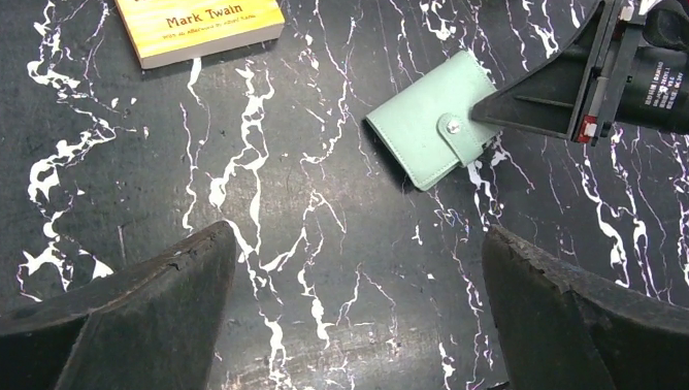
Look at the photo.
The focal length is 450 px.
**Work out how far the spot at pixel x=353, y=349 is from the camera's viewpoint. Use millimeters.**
332 millimeters

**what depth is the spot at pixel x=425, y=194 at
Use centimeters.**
37.5 centimeters

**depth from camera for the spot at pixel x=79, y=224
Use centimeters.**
29.0 centimeters

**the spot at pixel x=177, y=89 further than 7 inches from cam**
Yes

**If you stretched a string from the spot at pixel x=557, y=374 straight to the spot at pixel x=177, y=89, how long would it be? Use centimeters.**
30.8 centimeters

